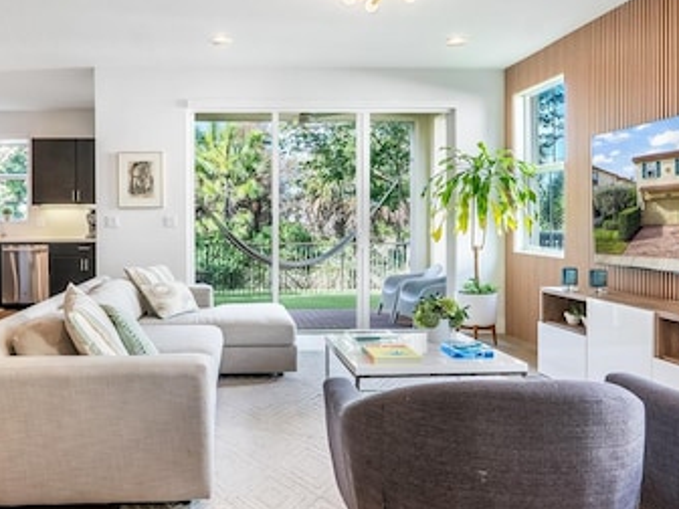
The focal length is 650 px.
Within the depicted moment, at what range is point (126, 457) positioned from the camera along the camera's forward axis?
2377mm

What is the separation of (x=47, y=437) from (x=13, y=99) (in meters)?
6.15

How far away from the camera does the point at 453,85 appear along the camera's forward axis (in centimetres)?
627

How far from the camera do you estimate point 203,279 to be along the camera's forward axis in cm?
608

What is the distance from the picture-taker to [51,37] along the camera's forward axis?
15.4 ft

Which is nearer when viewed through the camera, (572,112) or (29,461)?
(29,461)

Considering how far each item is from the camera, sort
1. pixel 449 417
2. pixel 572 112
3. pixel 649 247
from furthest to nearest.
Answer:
pixel 572 112 → pixel 649 247 → pixel 449 417

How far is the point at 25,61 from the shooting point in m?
5.41

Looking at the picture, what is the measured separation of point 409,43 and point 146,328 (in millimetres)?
3050

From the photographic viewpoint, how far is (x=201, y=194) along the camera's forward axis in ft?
19.7

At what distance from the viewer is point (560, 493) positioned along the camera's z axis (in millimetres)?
1524

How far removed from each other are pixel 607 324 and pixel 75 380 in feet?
10.2

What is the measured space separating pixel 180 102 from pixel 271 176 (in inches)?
42.8

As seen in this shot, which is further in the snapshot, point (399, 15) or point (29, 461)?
point (399, 15)

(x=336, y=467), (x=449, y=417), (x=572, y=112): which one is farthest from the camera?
(x=572, y=112)

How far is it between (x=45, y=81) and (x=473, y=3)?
14.2 feet

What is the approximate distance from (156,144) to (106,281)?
184 cm

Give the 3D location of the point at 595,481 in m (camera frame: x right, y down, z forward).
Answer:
(0.55, 0.50, 1.53)

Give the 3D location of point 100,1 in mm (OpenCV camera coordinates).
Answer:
(-1535, -1624, 3949)

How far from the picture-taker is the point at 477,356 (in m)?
3.37

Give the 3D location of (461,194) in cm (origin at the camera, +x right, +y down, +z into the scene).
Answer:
(104, -53, 588)

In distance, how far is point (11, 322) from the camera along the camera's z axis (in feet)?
8.99

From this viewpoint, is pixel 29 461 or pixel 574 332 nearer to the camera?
pixel 29 461
